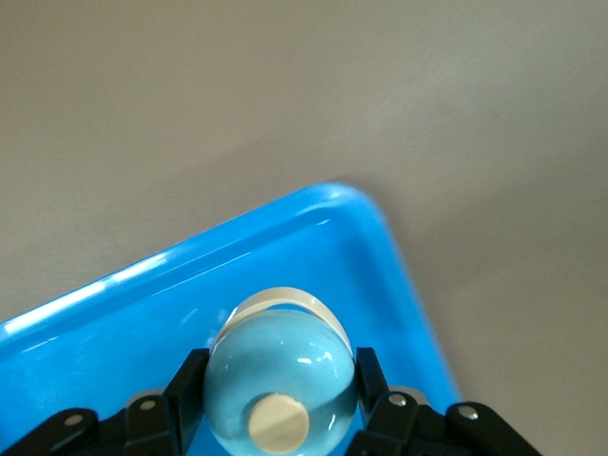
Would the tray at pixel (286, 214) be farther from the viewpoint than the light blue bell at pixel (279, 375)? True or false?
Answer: true
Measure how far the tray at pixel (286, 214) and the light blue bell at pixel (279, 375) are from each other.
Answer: roughly 113 mm
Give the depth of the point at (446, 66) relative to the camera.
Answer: roughly 242 mm
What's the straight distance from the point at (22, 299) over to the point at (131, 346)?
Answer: roughly 84 mm
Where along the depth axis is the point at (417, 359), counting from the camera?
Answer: roughly 227 mm
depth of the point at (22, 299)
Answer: roughly 255 mm
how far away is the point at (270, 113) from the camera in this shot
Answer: roughly 245 mm
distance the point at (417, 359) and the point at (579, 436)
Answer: roughly 149 mm
